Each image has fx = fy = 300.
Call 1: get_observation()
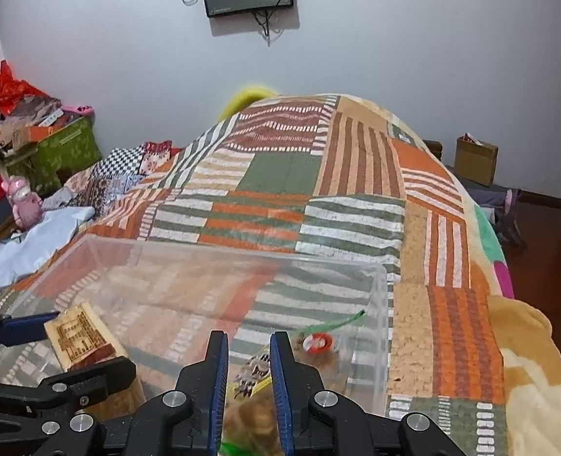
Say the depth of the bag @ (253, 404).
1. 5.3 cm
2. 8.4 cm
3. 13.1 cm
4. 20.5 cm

3. 13.1 cm

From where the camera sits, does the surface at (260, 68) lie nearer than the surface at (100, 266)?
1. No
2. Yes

1. No

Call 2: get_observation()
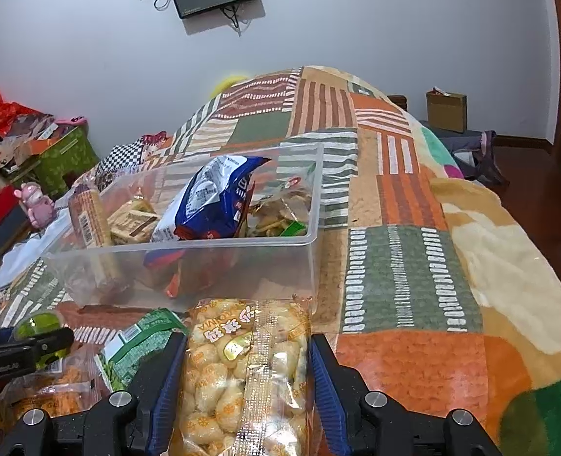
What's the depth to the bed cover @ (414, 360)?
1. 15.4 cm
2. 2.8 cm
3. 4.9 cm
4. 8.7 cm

1. 15.4 cm

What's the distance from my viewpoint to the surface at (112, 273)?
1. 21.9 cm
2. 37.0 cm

1. 21.9 cm

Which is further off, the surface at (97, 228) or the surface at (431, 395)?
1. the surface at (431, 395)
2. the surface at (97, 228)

2. the surface at (97, 228)

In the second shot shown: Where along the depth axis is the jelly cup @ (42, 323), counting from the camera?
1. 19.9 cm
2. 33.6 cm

1. 19.9 cm

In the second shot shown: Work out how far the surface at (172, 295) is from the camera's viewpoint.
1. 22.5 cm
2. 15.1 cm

1. 22.5 cm

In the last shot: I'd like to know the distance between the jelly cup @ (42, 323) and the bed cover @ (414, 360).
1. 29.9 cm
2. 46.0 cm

1. 29.9 cm

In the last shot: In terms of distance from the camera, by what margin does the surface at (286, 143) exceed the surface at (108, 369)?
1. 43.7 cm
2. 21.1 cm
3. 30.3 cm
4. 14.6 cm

3. 30.3 cm

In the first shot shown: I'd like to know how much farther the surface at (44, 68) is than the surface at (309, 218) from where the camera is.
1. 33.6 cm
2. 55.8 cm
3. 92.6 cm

3. 92.6 cm

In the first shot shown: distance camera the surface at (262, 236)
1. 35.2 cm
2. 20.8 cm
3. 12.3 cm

1. 35.2 cm

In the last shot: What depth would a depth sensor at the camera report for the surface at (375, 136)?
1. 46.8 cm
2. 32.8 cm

1. 46.8 cm

